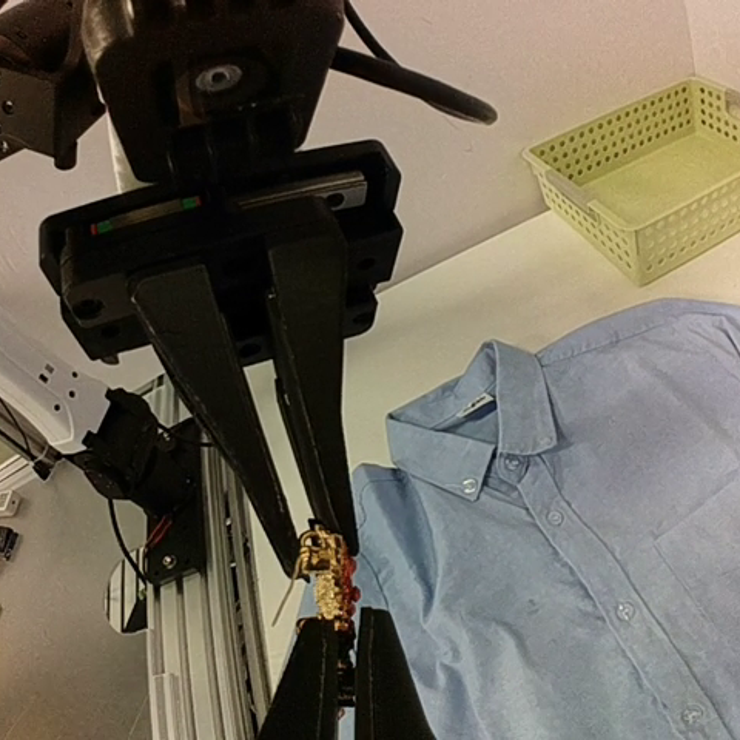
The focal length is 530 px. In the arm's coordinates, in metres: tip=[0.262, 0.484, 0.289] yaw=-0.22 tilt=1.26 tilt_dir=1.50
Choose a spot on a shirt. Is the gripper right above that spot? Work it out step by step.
Shirt: pixel (602, 555)
Spot straight below the gripper: (335, 641)
Gap right in the image ≈ 0.077 m
Gap up in the image ≈ 0.103 m
Image right, in the arm's axes = (cos(yaw), sin(yaw)) = (cos(-0.22), sin(-0.22)) = (0.976, -0.218)
Image up, in the arm's axes = (-sin(yaw), cos(yaw)) = (0.218, 0.976)
Move = gap right * image right + gap up * image up = 0.077 * (0.976, -0.218) + 0.103 * (0.218, 0.976) = (0.098, 0.084) m
Goal = tip + move = (0.262, 0.484) + (0.098, 0.084) = (0.360, 0.568) m
Length of the move = sqrt(0.098^2 + 0.084^2) = 0.129 m
Lined up (within 0.02 m)? 0.129 >= 0.02, so no
